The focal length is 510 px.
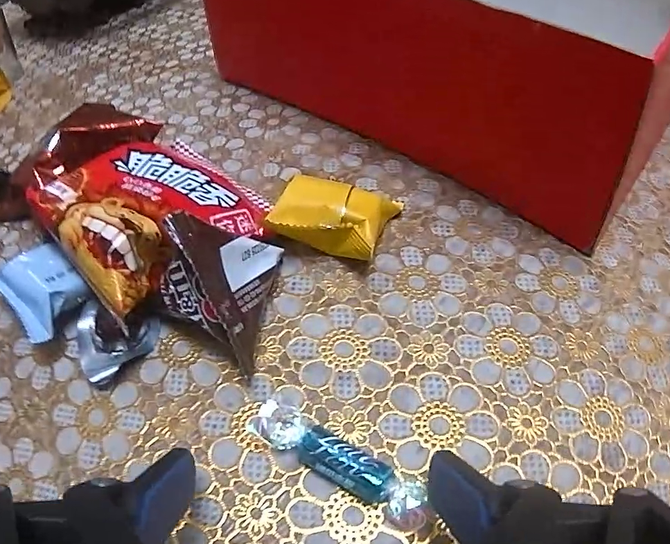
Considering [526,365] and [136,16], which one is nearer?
[526,365]

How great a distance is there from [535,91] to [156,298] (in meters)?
0.175

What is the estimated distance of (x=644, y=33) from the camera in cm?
29.8

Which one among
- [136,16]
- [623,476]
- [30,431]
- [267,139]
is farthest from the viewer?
[136,16]

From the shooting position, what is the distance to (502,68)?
194 millimetres

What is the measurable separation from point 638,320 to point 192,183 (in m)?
0.213

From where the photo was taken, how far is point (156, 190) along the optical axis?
22.1 centimetres

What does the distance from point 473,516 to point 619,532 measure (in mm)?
35

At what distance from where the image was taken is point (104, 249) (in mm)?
184

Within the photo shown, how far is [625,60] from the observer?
0.504ft

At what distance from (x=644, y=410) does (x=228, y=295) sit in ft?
0.558

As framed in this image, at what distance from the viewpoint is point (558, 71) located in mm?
176

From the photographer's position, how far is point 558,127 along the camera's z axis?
194 mm

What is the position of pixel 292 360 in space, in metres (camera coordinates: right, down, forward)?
(-0.017, 0.034, 0.198)

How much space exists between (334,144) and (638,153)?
0.165 meters

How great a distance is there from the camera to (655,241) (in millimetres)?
235

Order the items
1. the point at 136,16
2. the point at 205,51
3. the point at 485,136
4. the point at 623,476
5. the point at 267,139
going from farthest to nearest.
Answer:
the point at 136,16 > the point at 205,51 > the point at 267,139 > the point at 485,136 > the point at 623,476

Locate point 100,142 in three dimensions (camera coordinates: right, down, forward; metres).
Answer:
(-0.120, -0.071, 0.245)

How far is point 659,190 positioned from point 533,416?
181 mm

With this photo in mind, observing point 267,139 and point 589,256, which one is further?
point 267,139

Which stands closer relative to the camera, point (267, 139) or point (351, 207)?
point (351, 207)

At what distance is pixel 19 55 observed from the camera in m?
0.481

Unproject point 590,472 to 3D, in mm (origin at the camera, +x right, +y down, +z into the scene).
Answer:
(94, 69, 160)
